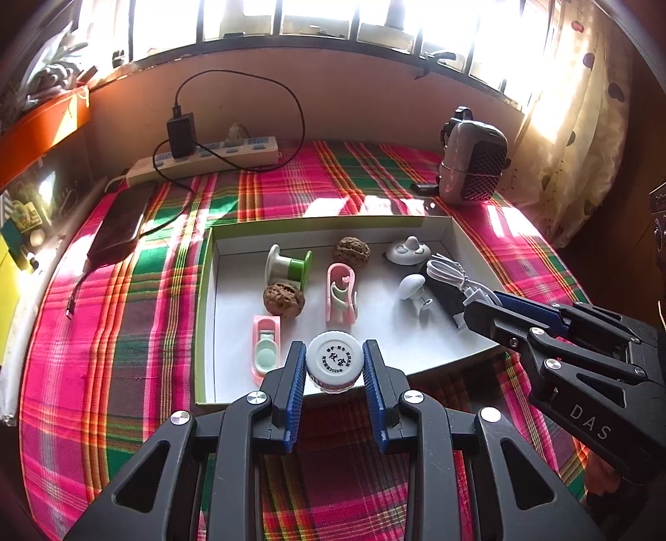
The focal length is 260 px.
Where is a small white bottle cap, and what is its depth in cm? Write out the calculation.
Location: (334, 359)
Endpoints: (331, 330), (337, 392)
Apparent span = √((337 − 331)² + (392 − 330)²) = 62 px
Actual span ≈ 2.8 cm
Distance = focal length × actual span ÷ apparent span = 260 × 2.8 ÷ 62 = 11.7 cm
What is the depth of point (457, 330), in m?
0.198
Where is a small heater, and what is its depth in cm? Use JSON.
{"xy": [475, 147], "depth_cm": 26.2}
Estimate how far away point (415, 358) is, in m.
0.179
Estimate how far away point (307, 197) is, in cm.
29.9
